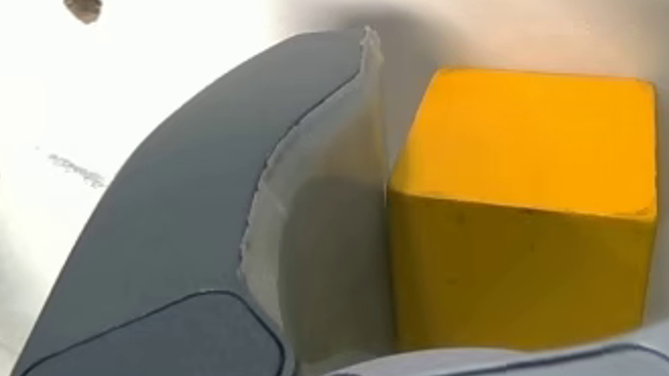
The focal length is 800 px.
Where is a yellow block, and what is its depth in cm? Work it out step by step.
Location: (523, 185)
Edge pixels: (389, 209), (655, 209)
Size in pixels = 655 - 389 = 266 px
Real size ≈ 3.9 cm
Distance from the camera = focal length * real size / size in pixels = 800 * 3.9 / 266 = 11.7 cm
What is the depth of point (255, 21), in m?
0.16
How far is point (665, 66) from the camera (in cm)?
14.1
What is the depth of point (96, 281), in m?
0.08
